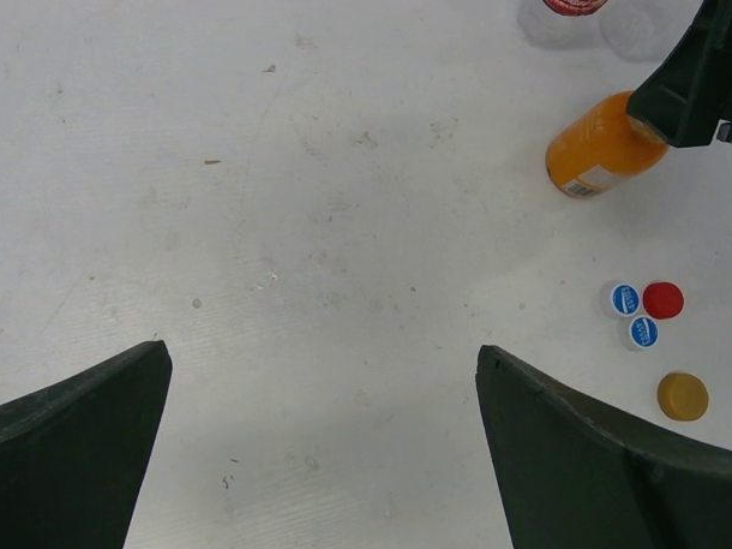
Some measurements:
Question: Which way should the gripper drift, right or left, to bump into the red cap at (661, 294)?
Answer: right

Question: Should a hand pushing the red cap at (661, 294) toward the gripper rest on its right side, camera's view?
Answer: yes

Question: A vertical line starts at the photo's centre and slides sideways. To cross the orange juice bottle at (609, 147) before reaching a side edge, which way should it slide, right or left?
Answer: right

